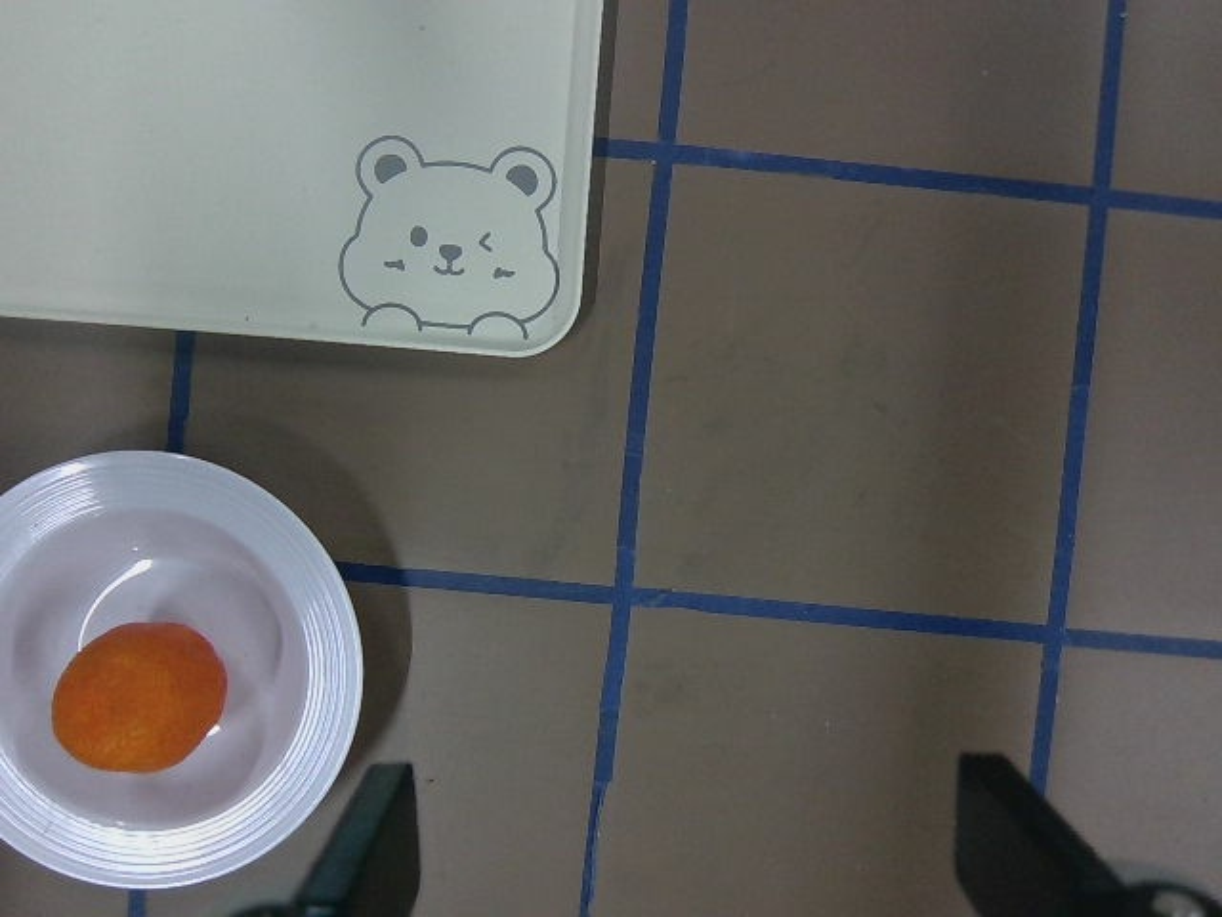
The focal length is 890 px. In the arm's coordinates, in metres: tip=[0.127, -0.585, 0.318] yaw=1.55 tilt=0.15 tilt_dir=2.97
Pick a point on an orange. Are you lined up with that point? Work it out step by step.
Orange: at (138, 698)
Going straight down, the gripper lands at: (627, 585)
Gap right in the picture ≈ -0.230 m
Gap up in the picture ≈ -0.040 m
Picture right, in the arm's axes = (cos(yaw), sin(yaw)) = (cos(1.55), sin(1.55)) = (0.021, 1.000)
Picture up, in the arm's axes = (-sin(yaw), cos(yaw)) = (-1.000, 0.021)
Move = gap right × picture right + gap up × picture up = -0.230 × (0.021, 1.000) + (-0.040) × (-1.000, 0.021) = (0.035, -0.231) m
New position = tip + move = (0.127, -0.585) + (0.035, -0.231) = (0.162, -0.816) m
Length of the move = √(0.035² + (-0.231)²) = 0.234 m
Lined up (within 0.02 m)? 0.234 ≥ 0.02, so no
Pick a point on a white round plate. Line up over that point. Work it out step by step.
White round plate: at (117, 539)
Going straight down, the gripper lands at: (627, 585)
Gap right in the picture ≈ -0.265 m
Gap up in the picture ≈ 0.033 m
Picture right, in the arm's axes = (cos(yaw), sin(yaw)) = (cos(1.55), sin(1.55)) = (0.021, 1.000)
Picture up, in the arm's axes = (-sin(yaw), cos(yaw)) = (-1.000, 0.021)
Move = gap right × picture right + gap up × picture up = -0.265 × (0.021, 1.000) + 0.033 × (-1.000, 0.021) = (-0.039, -0.264) m
New position = tip + move = (0.127, -0.585) + (-0.039, -0.264) = (0.088, -0.849) m
Length of the move = √((-0.039)² + (-0.264)²) = 0.267 m
Lined up to begin with (within 0.02 m)? 0.267 ≥ 0.02, so no
